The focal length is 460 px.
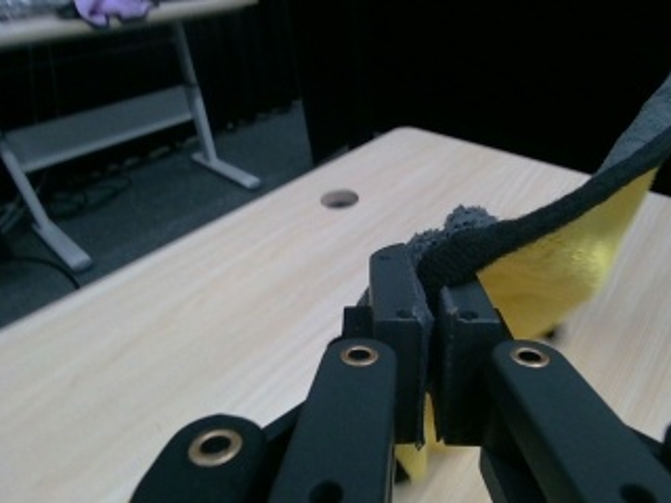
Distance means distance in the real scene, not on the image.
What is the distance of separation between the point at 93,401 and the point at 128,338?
0.065 metres

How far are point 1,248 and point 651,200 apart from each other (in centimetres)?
176.2

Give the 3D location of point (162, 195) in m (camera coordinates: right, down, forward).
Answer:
(-0.784, -0.254, 2.153)

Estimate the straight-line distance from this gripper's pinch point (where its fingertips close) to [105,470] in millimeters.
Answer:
305

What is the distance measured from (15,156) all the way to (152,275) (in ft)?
5.668

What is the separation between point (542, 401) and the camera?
5.8 cm

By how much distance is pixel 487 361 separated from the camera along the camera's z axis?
0.071 metres

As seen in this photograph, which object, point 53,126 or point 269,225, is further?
point 53,126

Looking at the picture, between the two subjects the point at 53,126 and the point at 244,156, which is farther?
the point at 244,156

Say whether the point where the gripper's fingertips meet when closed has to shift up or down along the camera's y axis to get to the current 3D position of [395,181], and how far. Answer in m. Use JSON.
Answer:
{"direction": "up", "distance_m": 0.103}

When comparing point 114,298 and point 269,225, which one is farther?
point 269,225

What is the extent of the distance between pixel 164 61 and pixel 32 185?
0.825 meters

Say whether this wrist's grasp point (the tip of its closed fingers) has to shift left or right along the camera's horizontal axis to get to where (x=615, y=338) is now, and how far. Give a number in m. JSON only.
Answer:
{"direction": "right", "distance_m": 0.216}

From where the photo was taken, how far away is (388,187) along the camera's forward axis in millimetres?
603

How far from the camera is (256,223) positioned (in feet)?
1.839

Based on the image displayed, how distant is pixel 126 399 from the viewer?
366 mm

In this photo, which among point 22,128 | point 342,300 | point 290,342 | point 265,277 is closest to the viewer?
point 290,342

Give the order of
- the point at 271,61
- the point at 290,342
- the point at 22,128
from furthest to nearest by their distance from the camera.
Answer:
the point at 271,61 > the point at 22,128 > the point at 290,342

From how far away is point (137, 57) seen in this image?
2176 mm

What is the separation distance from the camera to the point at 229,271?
486 millimetres

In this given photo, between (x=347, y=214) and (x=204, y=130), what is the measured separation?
1.839 m

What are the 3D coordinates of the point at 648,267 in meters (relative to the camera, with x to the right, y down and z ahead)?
(0.315, 0.016, 0.429)

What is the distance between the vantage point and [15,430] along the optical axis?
354 millimetres

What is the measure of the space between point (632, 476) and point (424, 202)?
1.752 ft

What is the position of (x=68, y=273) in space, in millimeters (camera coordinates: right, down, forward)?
(-963, 80, 1732)

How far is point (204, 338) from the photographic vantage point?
41.1cm

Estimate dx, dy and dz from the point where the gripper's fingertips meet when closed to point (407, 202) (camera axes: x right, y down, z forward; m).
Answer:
(0.072, -0.070, 0.457)
